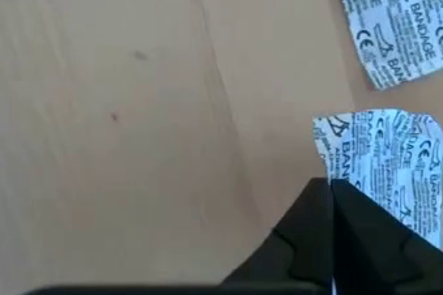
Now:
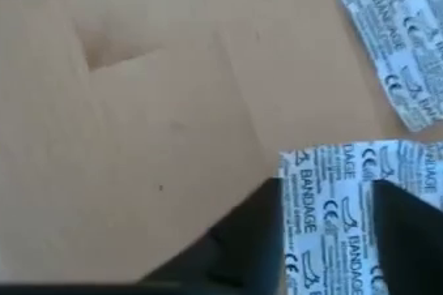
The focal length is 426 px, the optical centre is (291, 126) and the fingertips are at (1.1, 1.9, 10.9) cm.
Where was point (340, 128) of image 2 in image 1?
[308, 83]
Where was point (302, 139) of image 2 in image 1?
[269, 86]
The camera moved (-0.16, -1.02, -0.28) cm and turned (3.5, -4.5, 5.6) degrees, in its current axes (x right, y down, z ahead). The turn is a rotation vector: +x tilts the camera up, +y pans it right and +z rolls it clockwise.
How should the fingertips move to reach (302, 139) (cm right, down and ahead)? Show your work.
Same point in image 1: (269, 86)
Lens distortion: small
With the camera's turn undone = (269, 86) rotated by (-3.5, 4.5, -5.6) degrees = (300, 113)
Parallax in y = 113 − 139 = -26 px
Pixels from centre = 113 − 126 = -13 px
Depth = (focal length × move down − pixels from centre × move ahead) / parallax = (426 × (-1.02) − (-13) × (-0.28)) / (-26) = (-434.52 − 3.64) / (-26) = -438.16 / (-26) = 16.9 cm
Right of the camera = (x − centre x) × depth / focal length = (302 − 291) × 16.9 / 426 = 0.4 cm
Down from the camera = (y − centre y) × depth / focal length = (139 − 126) × 16.9 / 426 = 0.5 cm
Offset = (right, down, depth) − fingertips = (0.4, 0.5, 16.9) − (1.1, 1.9, 10.9) = (-0.7, -1.4, 6.0) cm
Between the fingers? no
